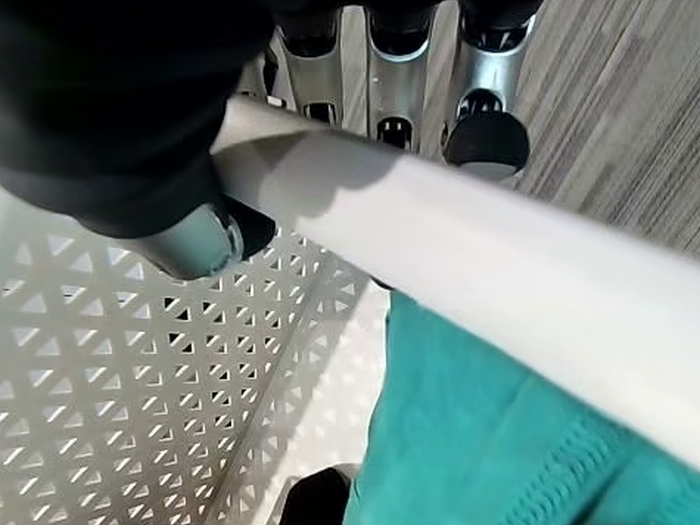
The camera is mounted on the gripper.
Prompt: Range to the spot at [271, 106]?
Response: 7.8 centimeters, roughly.

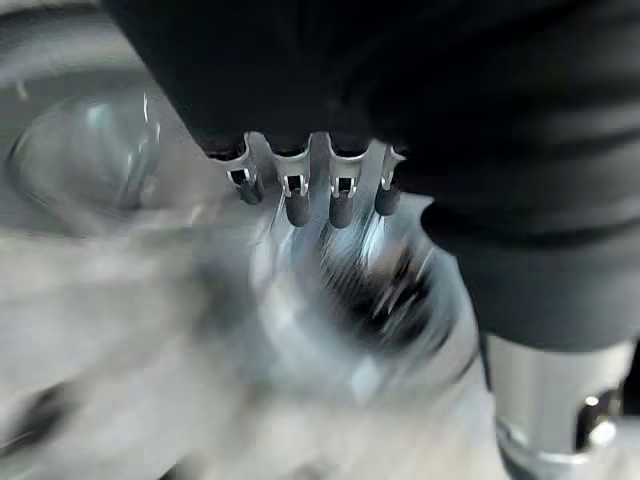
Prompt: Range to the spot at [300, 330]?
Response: 63.7 centimeters, roughly.

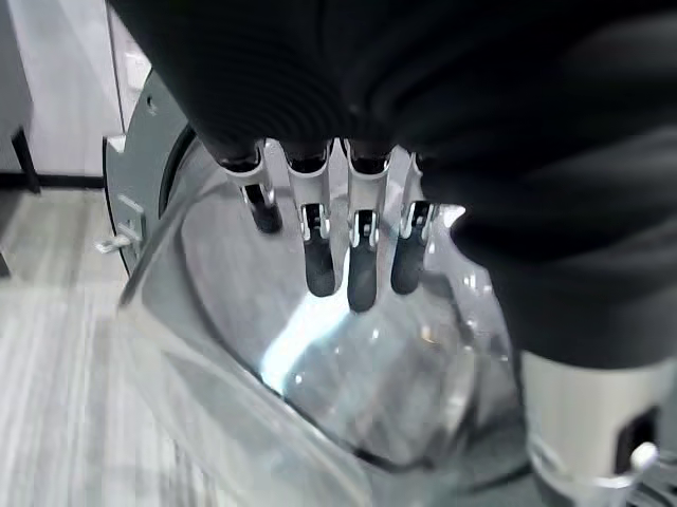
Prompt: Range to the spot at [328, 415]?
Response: 19.9 centimeters, roughly.

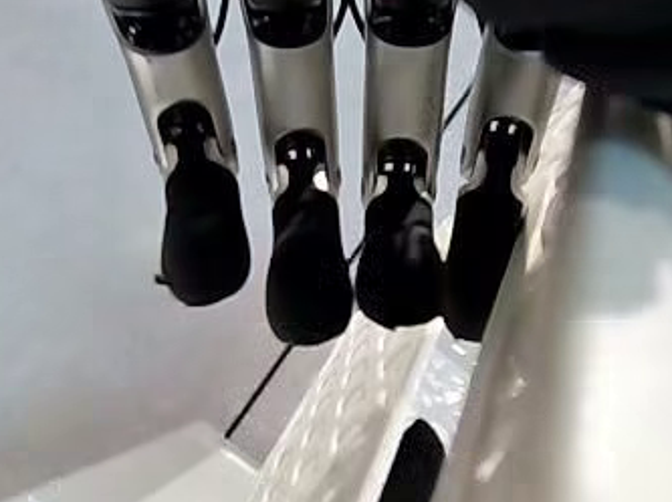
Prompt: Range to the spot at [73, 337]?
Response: 53.9 centimeters, roughly.

